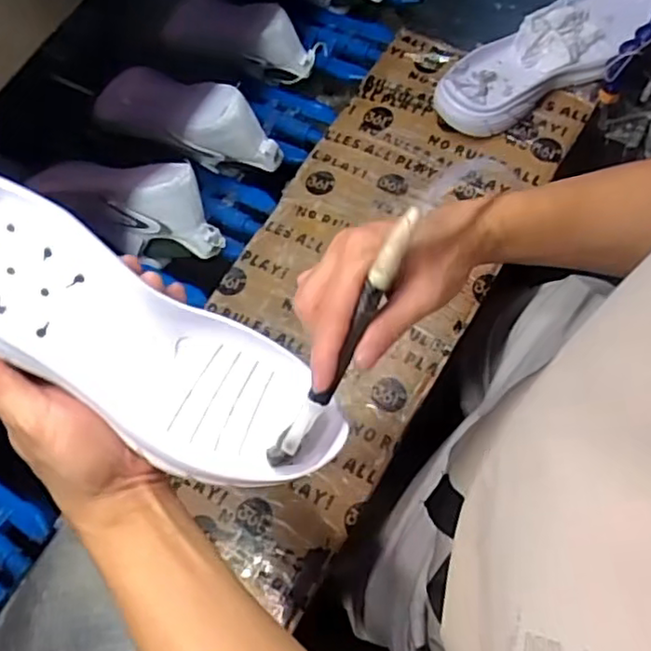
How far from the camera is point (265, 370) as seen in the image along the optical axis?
0.43 m

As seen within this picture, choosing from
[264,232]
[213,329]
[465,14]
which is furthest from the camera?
[465,14]

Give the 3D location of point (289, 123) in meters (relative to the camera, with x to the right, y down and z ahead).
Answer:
(-0.044, -0.248, 0.785)

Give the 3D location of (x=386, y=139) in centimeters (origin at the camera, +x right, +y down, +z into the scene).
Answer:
(7.0, -21.0, 71.8)

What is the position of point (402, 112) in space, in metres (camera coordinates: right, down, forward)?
(0.089, -0.245, 0.729)

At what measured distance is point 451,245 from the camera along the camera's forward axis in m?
0.40

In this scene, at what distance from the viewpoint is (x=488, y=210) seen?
0.41 metres

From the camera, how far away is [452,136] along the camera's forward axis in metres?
0.71

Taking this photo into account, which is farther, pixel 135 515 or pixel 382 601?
pixel 382 601

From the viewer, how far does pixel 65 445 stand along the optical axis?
0.36 meters

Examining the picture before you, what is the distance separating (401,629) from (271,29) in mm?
659

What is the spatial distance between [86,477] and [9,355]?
78mm

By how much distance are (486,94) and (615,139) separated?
7.38 inches

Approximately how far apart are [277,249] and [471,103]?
259 mm

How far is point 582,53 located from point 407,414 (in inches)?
18.14

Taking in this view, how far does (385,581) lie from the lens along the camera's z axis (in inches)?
25.07

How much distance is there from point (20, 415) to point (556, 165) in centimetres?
57.3

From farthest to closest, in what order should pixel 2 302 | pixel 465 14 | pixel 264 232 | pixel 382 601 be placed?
pixel 465 14 → pixel 264 232 → pixel 382 601 → pixel 2 302

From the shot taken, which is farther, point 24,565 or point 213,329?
point 24,565

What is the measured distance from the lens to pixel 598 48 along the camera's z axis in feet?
2.33

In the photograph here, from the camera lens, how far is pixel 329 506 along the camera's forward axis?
584 millimetres

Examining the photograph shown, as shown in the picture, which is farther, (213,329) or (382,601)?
(382,601)

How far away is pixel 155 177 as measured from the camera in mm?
676
